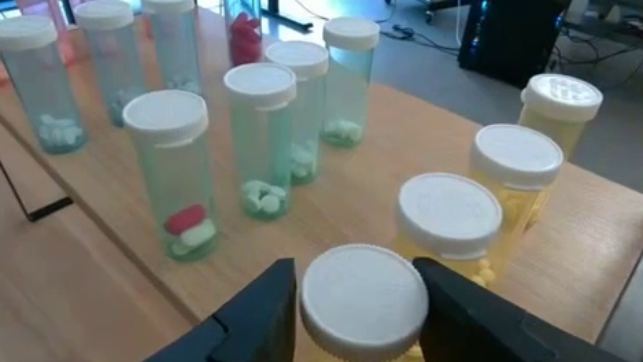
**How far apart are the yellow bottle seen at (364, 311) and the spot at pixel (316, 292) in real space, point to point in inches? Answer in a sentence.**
Going straight from the yellow bottle seen at (364, 311) to the spot at pixel (316, 292) covers 0.4 inches.

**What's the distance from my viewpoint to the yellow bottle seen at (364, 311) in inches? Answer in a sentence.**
The camera is separated from the yellow bottle seen at (364, 311) by 3.4 inches.

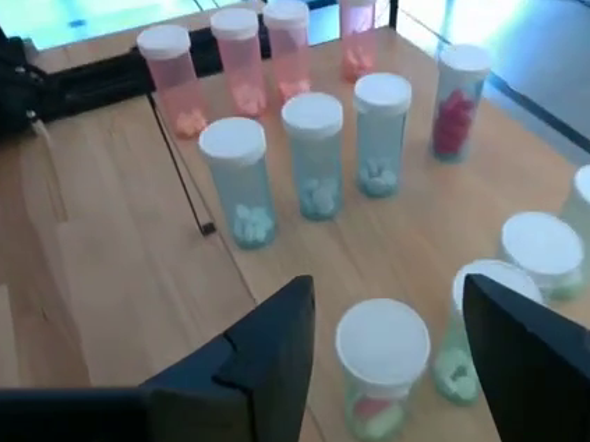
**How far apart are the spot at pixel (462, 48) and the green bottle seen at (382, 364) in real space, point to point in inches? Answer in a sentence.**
Going straight from the spot at pixel (462, 48) to the green bottle seen at (382, 364) covers 6.9 inches.

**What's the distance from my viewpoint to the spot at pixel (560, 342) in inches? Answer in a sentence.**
The camera is separated from the spot at pixel (560, 342) by 2.6 inches.

